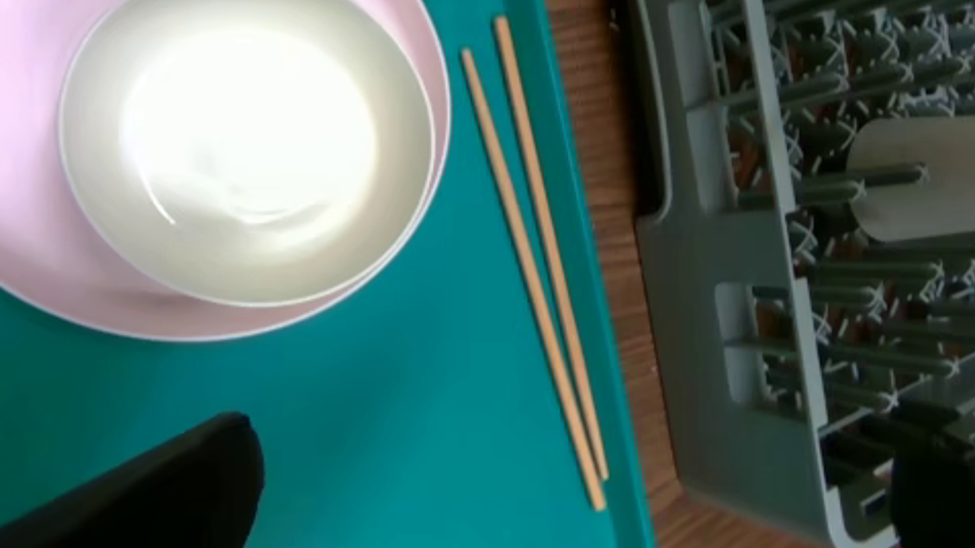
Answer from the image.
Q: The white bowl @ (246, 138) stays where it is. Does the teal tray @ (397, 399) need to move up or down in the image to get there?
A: up
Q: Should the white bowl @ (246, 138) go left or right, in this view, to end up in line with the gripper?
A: right
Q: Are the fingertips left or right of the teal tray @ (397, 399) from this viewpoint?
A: right
